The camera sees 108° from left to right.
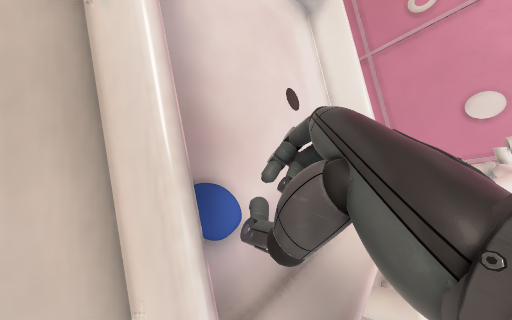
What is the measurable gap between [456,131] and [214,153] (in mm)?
1016

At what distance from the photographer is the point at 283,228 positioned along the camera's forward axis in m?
0.101

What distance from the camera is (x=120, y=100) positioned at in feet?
0.424

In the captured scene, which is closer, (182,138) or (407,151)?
(407,151)

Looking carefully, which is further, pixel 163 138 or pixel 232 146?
pixel 232 146

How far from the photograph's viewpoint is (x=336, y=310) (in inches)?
8.38

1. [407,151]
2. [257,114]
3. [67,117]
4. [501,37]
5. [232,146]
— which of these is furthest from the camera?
[501,37]

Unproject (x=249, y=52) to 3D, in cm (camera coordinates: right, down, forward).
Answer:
(-1.2, -20.4, 35.4)

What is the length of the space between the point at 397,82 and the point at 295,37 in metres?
0.644

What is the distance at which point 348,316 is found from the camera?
201 mm

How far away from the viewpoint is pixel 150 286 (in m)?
0.120

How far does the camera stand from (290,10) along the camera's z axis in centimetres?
55.0

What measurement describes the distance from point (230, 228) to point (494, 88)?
1.078 meters

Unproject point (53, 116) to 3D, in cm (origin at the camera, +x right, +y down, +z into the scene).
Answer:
(-17.2, -3.7, 15.8)

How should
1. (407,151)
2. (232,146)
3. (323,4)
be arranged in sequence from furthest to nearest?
(323,4), (232,146), (407,151)

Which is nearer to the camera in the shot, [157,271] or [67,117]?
[157,271]

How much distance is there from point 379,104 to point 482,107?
0.337m

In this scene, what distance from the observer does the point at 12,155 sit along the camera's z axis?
0.139m

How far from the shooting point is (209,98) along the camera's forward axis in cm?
26.1

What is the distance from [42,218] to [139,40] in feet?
0.508

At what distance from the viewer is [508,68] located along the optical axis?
2.177ft

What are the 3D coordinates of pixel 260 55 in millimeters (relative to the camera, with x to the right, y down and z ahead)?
(9, -213, 380)

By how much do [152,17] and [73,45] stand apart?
0.146 metres
